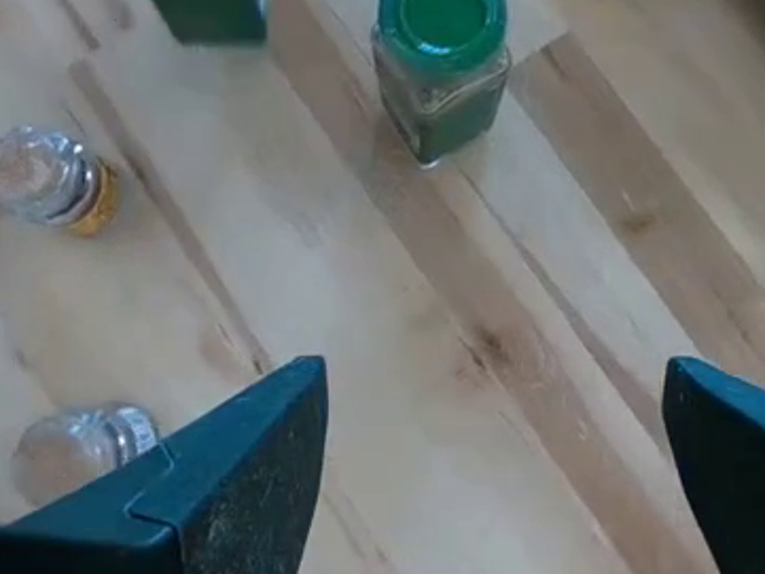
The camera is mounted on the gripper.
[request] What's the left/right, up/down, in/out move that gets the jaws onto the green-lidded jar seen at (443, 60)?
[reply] 8 mm to the left, 40 mm up, 145 mm forward
